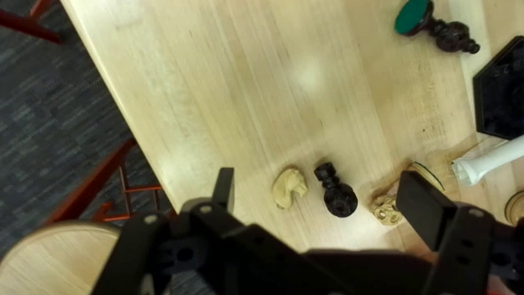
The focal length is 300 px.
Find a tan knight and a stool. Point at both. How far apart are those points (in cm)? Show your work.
Tan knight: pixel (289, 187), depth ≈ 24.8 cm
Stool: pixel (61, 262), depth ≈ 59.7 cm
Difference across the image ≈ 46.4 cm
Depth difference = 59.7 - 24.8 = 34.9 cm
Straight-line distance = sqrt(difference across the image^2 + depth difference^2) = sqrt(46.4^2 + 34.9^2) = 58.1 cm
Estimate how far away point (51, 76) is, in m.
1.101
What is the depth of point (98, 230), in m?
0.593
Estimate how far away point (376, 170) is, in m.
0.262
